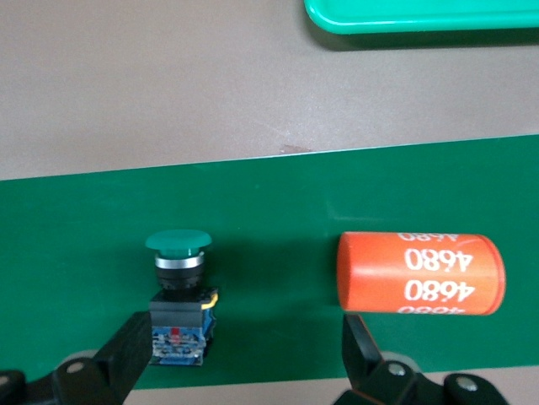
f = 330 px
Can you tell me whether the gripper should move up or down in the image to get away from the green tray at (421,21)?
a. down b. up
a.
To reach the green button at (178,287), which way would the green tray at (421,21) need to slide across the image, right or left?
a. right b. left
b.
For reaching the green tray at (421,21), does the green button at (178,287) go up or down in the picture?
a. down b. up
b.
